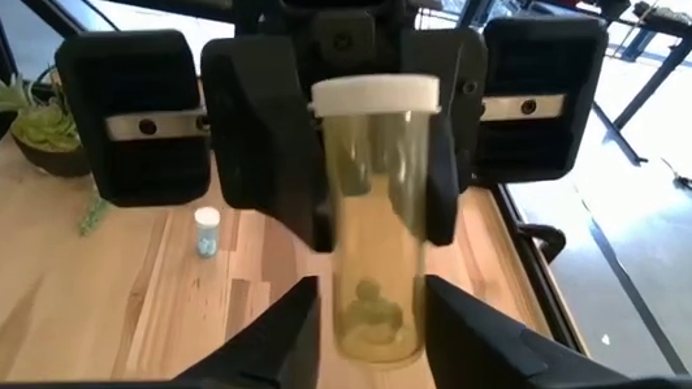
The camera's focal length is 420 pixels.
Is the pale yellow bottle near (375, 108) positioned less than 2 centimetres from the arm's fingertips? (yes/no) No.
